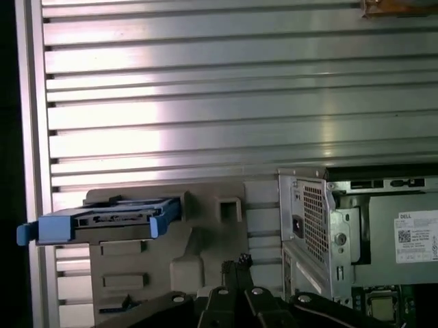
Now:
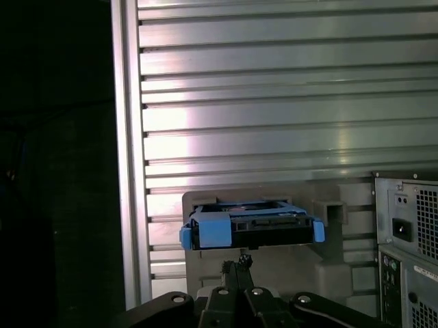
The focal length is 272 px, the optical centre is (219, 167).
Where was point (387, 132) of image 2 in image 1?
[293, 128]
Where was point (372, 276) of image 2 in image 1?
[279, 273]
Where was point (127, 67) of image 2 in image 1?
[32, 66]
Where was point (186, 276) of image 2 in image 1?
[90, 273]
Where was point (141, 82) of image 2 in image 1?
[46, 80]
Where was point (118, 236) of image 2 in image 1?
hidden
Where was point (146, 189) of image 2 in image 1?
[52, 187]
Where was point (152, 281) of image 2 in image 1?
[60, 279]
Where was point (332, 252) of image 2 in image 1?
[237, 249]
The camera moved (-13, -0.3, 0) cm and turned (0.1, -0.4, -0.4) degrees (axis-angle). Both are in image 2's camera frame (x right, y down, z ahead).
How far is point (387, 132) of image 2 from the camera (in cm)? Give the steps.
In image 1: (293, 128)
Lens distortion: small
With the camera's turn undone = (293, 128) rotated by (-0.1, 0.4, 0.4) degrees = (295, 129)
Disparity in x = 295 - 387 = -92 px
Pixels from centre = 295 - 219 = 76 px
Depth = (focal length * move right - pixels from centre * move ahead) / disparity = (272 * (-13) - 76 * 0) / (-92) = (-3536 - 0) / (-92) = -3536 / (-92) = 38.4 cm
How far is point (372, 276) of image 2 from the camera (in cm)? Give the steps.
In image 1: (279, 273)
Lens distortion: small
With the camera's turn undone = (279, 273) rotated by (-0.1, 0.4, 0.4) degrees = (280, 274)
Disparity in x = 280 - 372 = -92 px
Pixels from centre = 280 - 219 = 61 px
Depth = (focal length * move right - pixels from centre * move ahead) / disparity = (272 * (-13) - 61 * 0) / (-92) = (-3536 - 0) / (-92) = -3536 / (-92) = 38.4 cm
